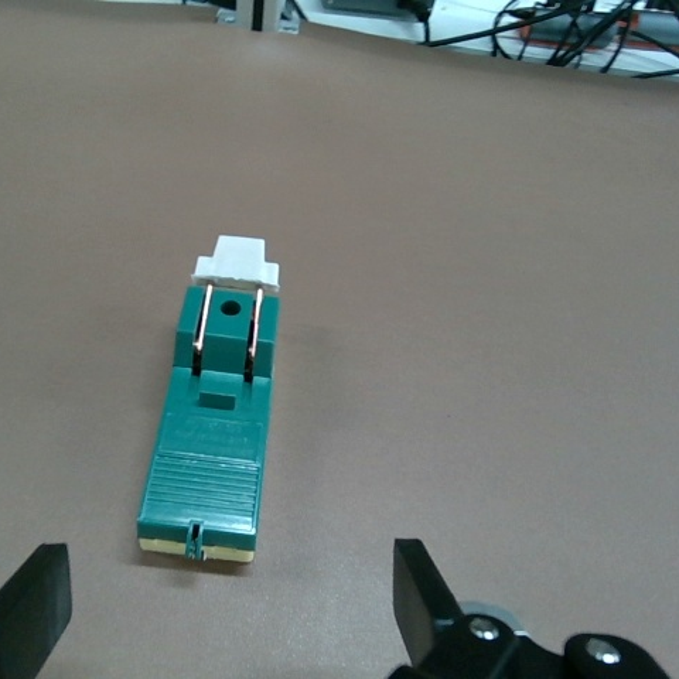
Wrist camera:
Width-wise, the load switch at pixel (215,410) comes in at 4 cm.
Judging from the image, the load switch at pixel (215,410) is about 14 cm long.
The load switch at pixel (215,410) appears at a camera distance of 22 cm.
